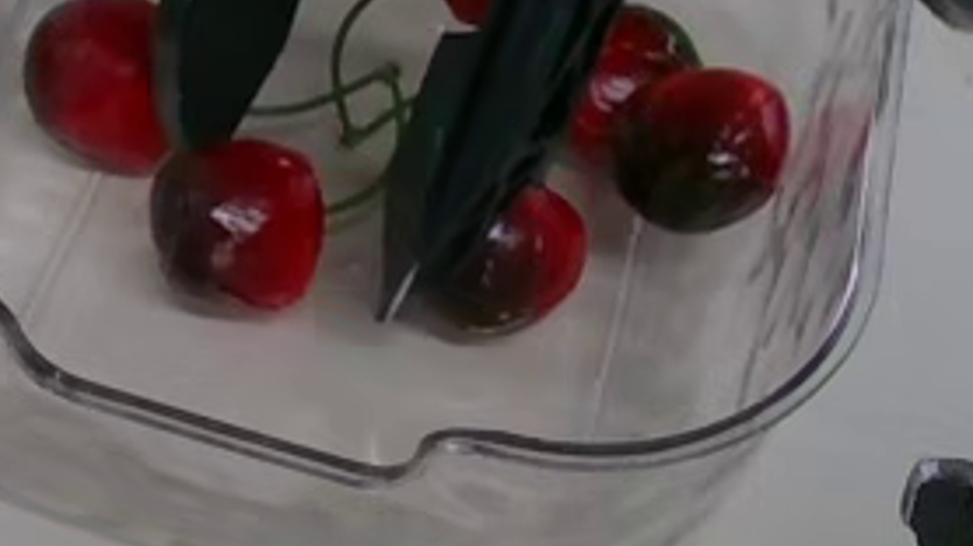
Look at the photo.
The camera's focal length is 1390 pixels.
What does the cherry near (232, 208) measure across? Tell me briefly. Probably around 2.9 cm.
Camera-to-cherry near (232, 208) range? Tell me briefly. 22.9 cm.
